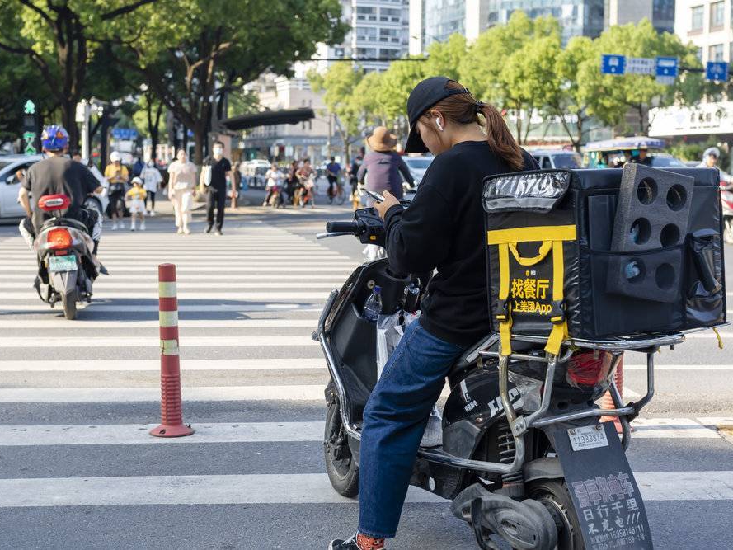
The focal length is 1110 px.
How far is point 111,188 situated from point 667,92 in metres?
43.8

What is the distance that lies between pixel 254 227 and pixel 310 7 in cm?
1302

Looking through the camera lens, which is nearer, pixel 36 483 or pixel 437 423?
pixel 437 423

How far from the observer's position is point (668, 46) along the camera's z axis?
65413mm

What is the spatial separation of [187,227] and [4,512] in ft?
58.0

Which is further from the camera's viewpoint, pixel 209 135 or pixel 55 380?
pixel 209 135

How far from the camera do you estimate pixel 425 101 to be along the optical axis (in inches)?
146

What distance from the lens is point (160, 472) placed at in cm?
519

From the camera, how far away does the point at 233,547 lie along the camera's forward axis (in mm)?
4212

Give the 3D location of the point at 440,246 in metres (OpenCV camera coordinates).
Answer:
(0.24, -0.09, 3.57)

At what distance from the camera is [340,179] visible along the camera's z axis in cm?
3975

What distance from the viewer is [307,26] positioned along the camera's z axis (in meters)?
34.9

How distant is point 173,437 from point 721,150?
5580 centimetres

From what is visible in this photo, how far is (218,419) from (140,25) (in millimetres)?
24741

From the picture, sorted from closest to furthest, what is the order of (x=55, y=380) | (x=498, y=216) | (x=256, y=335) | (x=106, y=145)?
1. (x=498, y=216)
2. (x=55, y=380)
3. (x=256, y=335)
4. (x=106, y=145)

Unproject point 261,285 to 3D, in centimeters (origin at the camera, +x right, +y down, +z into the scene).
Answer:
(-121, 12, 1277)

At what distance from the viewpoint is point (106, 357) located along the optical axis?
8.15 meters

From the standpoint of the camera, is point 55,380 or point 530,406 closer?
point 530,406

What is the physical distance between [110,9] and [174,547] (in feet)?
77.9

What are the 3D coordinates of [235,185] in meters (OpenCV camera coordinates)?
(-4.09, -2.80, 34.54)

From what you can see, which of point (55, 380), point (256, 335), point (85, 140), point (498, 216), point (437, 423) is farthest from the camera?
point (85, 140)

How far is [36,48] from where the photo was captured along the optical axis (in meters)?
27.9

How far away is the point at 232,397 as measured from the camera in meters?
6.86
